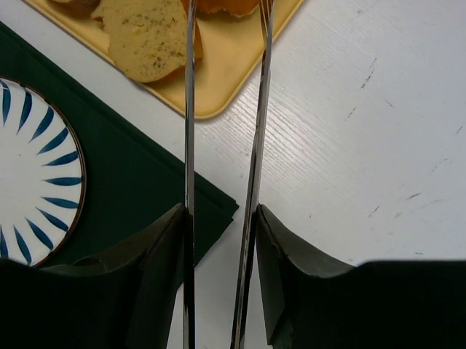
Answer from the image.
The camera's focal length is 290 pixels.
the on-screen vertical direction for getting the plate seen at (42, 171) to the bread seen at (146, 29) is up
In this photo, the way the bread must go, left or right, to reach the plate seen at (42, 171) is left.
